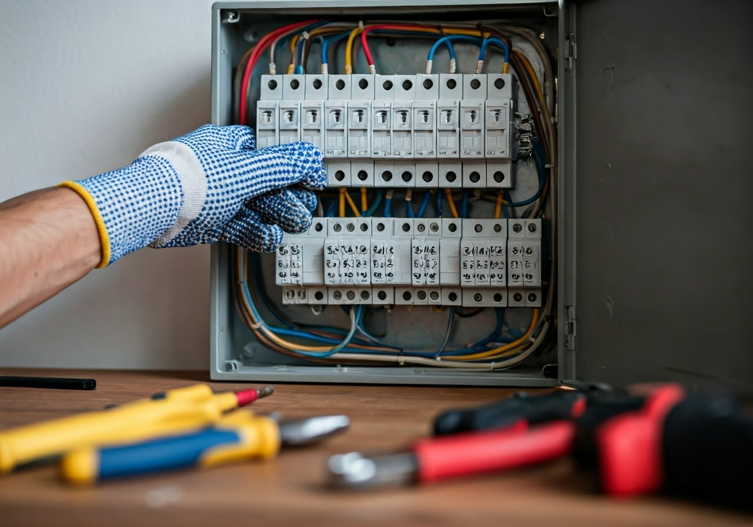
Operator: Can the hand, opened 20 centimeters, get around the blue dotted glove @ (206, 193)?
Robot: yes
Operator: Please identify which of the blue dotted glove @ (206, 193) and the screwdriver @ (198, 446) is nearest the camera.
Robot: screwdriver
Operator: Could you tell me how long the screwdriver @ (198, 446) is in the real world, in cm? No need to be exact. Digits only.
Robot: 16
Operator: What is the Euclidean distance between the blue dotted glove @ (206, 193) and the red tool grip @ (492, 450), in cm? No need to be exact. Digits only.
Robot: 36
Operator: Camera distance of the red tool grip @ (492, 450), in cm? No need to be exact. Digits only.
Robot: 54
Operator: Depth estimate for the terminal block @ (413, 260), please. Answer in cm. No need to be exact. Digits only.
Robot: 87
